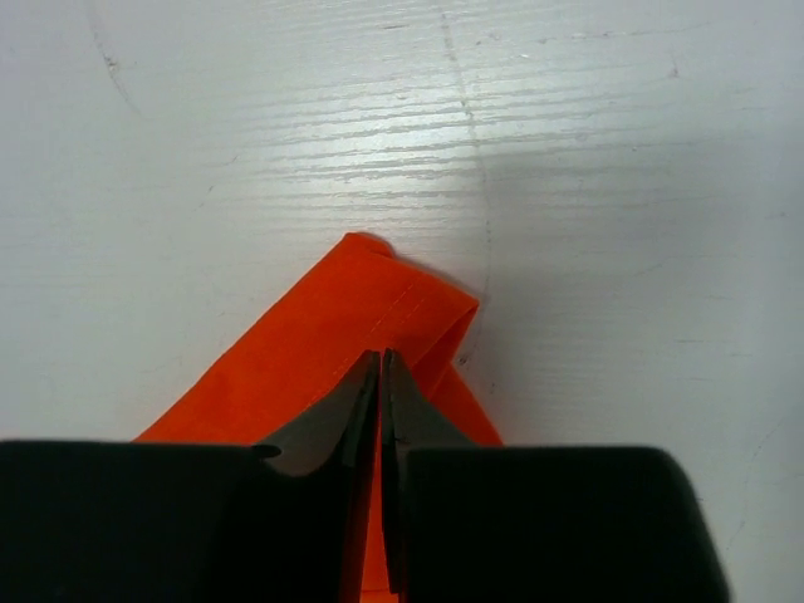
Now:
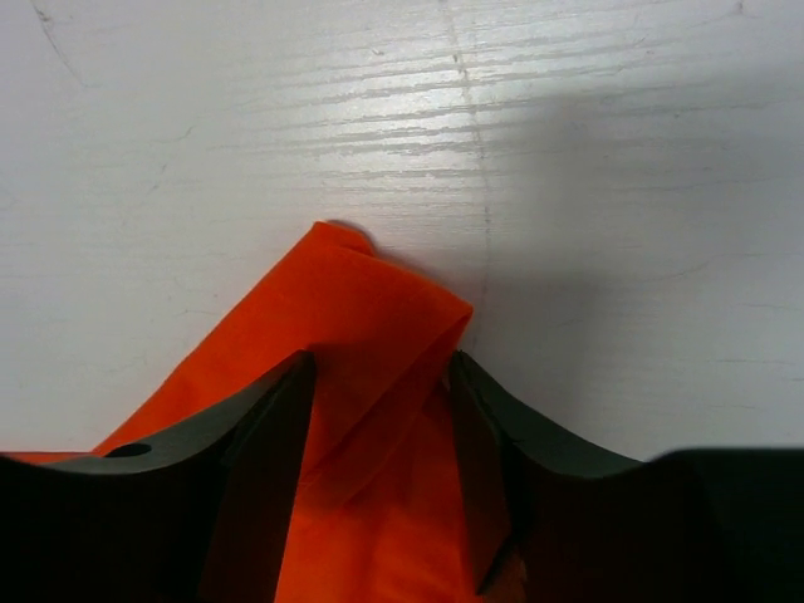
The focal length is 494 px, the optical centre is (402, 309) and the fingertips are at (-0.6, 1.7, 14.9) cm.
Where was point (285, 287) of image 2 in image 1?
[319, 288]
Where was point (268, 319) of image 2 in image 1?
[302, 317]
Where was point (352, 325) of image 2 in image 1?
[378, 319]
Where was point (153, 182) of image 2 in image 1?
[200, 201]
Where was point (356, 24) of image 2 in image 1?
[382, 75]
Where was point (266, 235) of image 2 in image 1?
[300, 245]
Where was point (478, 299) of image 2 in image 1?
[481, 294]
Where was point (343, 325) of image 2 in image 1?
[370, 319]
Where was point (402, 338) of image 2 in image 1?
[421, 327]
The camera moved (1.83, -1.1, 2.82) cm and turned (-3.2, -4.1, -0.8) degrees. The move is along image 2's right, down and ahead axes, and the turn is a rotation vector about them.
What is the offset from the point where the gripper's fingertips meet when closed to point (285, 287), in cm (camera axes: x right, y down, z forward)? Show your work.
Match in image 1: (319, 288)
Lens distortion: small
Corrected for the turn = (319, 288) rotated by (3.2, 4.1, 0.8) degrees = (355, 260)
Disparity in x = 355 − 285 = 70 px
Pixels from centre = 355 − 402 = -47 px
Depth = (focal length × move right − pixels from centre × move ahead) ÷ disparity = (494 × 1.83 − (-47) × 2.82) ÷ 70 = (904.02 − (-132.54)) ÷ 70 = 1036.56 ÷ 70 = 14.8 cm
Right of the camera = (x − centre x) × depth ÷ focal length = (285 − 402) × 14.8 ÷ 494 = -3.5 cm
Down from the camera = (y − centre y) × depth ÷ focal length = (287 − 309) × 14.8 ÷ 494 = -0.7 cm
Offset = (right, down, depth) − fingertips = (-3.5, -0.7, 14.8) − (-0.6, 1.7, 14.9) = (-2.9, -2.4, -0.1) cm
Between the fingers? no
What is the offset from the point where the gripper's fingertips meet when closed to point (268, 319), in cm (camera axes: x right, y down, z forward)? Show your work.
Match in image 1: (302, 317)
Lens distortion: small
Corrected for the turn = (302, 317) rotated by (3.2, 4.1, 0.8) degrees = (338, 288)
Disparity in x = 338 − 268 = 70 px
Pixels from centre = 338 − 402 = -64 px
Depth = (focal length × move right − pixels from centre × move ahead) ÷ disparity = (494 × 1.83 − (-64) × 2.82) ÷ 70 = (904.02 − (-180.48)) ÷ 70 = 1084.5 ÷ 70 = 15.5 cm
Right of the camera = (x − centre x) × depth ÷ focal length = (268 − 402) × 15.5 ÷ 494 = -4.2 cm
Down from the camera = (y − centre y) × depth ÷ focal length = (319 − 309) × 15.5 ÷ 494 = 0.3 cm
Offset = (right, down, depth) − fingertips = (-4.2, 0.3, 15.5) − (-0.6, 1.7, 14.9) = (-3.6, -1.4, 0.6) cm
Between the fingers? maybe
